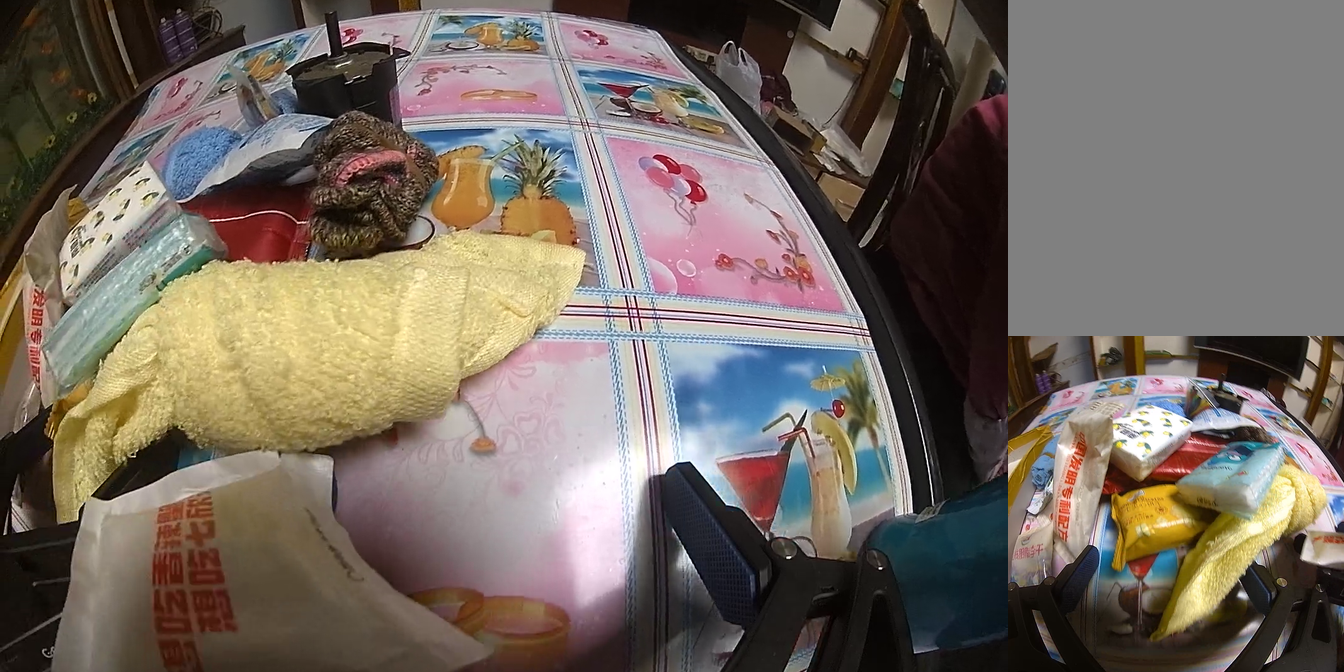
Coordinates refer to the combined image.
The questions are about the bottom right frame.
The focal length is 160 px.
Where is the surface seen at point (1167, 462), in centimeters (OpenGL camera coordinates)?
(-0.7, 3.4, -12.7)

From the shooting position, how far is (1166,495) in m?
0.113

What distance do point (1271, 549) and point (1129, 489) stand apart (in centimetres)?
13.4

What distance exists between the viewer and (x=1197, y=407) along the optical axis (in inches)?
6.89

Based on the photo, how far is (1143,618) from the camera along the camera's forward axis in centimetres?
8.5

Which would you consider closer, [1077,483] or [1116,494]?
[1077,483]

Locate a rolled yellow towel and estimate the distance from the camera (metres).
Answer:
(1232, 543), 0.077 metres

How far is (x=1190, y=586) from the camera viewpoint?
0.236ft

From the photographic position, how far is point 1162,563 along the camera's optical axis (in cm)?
10.9

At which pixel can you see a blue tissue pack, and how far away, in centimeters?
(1232, 481), 8.1 centimeters

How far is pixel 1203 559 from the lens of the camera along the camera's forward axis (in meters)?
0.078

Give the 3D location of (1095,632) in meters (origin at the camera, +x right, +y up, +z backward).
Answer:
(-0.055, -0.090, -0.073)

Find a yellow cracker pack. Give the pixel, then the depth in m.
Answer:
[1157,522], 0.092 m

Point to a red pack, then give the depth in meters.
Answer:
(1188, 457), 0.141 meters

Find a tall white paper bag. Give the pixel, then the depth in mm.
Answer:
[1082,481], 95 mm

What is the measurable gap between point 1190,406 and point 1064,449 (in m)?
0.163

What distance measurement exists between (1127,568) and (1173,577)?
0.111 ft

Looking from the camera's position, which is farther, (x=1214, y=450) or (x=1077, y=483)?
(x=1214, y=450)

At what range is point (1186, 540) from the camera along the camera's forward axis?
0.105 metres

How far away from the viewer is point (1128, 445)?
9.6cm

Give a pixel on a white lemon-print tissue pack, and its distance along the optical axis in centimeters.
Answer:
(1152, 439), 10.3 centimeters

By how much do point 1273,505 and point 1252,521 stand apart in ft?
0.065

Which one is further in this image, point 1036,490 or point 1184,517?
point 1036,490
